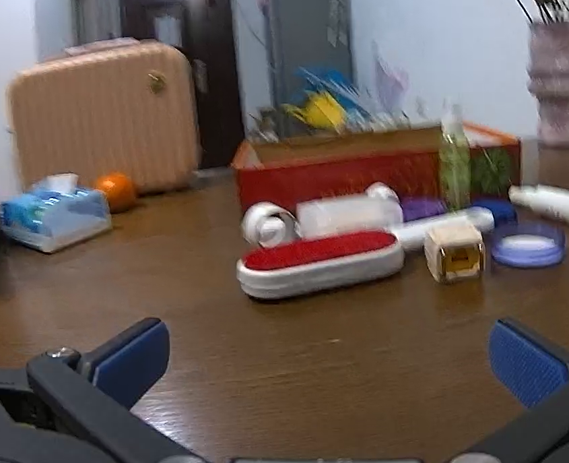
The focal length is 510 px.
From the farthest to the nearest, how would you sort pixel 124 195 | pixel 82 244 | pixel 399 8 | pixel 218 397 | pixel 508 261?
pixel 399 8 → pixel 124 195 → pixel 82 244 → pixel 508 261 → pixel 218 397

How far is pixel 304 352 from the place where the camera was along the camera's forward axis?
1.009ft

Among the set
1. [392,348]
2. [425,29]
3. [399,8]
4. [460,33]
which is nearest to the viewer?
[392,348]

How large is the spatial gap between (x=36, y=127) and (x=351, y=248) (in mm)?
595

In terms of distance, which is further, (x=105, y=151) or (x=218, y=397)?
(x=105, y=151)

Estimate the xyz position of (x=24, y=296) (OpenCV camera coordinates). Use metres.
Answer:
(-0.253, 0.066, 0.441)

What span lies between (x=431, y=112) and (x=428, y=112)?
46 millimetres

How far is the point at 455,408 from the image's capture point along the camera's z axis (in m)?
0.233

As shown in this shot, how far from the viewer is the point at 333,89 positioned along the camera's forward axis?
289.8 cm

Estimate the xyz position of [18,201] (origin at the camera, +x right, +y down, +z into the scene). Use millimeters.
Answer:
(-349, -34, 594)

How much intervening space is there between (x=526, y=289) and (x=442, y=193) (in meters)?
0.225

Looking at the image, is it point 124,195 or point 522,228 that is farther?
point 124,195

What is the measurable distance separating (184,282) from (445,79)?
173.3 cm

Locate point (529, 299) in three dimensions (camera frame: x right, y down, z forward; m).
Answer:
(0.172, 0.050, 0.324)

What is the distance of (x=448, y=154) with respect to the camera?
503 mm

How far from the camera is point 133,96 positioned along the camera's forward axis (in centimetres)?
74.5

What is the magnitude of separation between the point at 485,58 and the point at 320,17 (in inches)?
76.46

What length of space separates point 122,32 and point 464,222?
198.75 inches

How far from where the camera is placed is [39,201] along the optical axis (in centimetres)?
57.3

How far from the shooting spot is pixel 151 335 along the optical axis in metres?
0.126

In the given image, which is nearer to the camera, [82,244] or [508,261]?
[508,261]

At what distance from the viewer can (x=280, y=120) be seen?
3.463 m

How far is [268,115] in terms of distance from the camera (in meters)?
4.433
